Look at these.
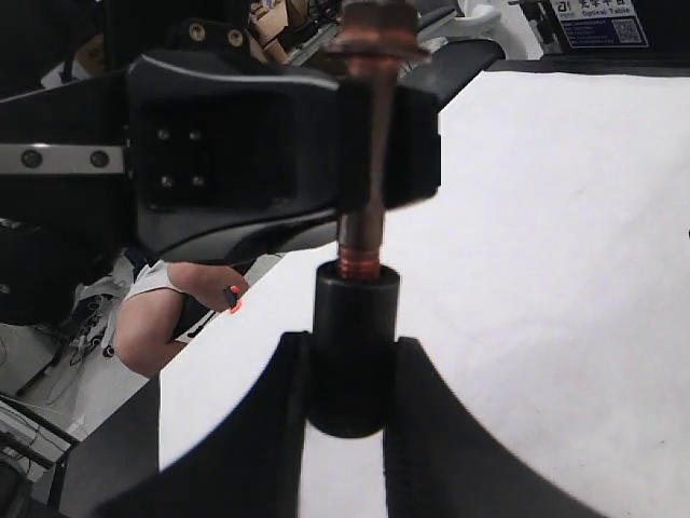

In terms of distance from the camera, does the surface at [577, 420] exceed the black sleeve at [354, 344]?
yes
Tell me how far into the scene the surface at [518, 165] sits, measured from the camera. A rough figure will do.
0.51 meters
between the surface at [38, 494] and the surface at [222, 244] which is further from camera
the surface at [38, 494]
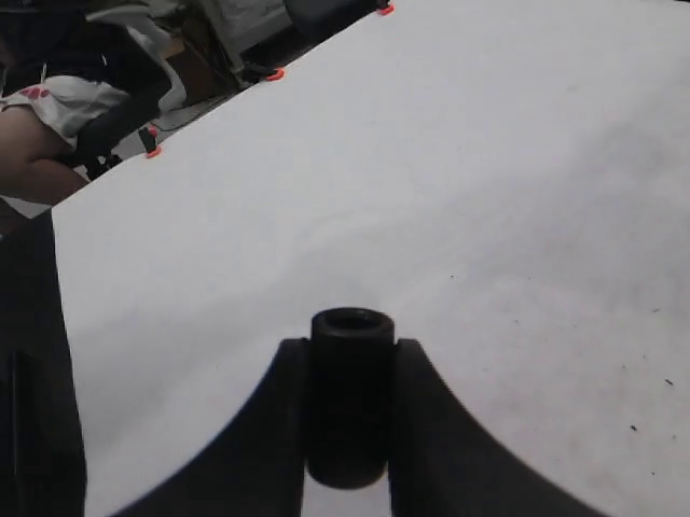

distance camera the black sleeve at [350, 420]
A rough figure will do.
0.11 meters
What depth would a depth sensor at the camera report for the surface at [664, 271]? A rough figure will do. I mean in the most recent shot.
0.30 meters
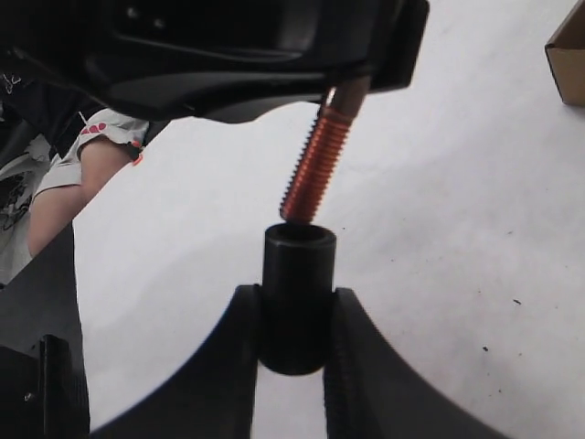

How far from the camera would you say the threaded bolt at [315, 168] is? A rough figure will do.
0.11 meters
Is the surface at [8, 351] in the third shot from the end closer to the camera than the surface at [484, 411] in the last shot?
no
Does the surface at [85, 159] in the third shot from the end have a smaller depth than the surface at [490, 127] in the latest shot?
yes
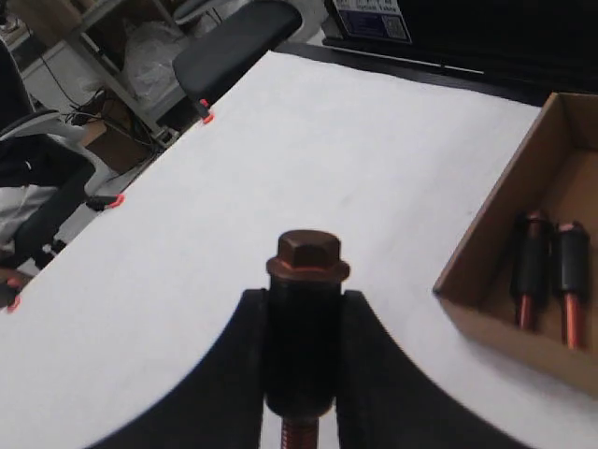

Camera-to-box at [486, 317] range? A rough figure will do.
0.22 meters
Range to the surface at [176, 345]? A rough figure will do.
0.38 meters
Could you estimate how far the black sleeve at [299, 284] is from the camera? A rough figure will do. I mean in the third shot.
0.11 meters
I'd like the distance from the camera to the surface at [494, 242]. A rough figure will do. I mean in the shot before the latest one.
0.26 meters
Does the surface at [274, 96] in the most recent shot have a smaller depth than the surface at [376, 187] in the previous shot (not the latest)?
no
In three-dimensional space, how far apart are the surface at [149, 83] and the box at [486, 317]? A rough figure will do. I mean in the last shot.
2.34 meters
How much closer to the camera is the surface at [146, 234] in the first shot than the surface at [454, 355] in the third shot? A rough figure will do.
0.10 meters
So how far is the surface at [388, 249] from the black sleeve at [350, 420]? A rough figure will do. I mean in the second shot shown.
0.28 meters
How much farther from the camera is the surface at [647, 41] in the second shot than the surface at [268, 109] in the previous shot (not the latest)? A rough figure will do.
0.30 meters
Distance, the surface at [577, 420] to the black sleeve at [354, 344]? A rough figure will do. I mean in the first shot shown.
0.24 meters
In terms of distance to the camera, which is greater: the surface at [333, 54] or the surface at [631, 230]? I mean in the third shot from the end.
the surface at [333, 54]
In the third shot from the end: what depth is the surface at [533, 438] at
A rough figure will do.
0.26 meters
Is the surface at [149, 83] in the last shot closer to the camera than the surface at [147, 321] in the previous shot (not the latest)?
no
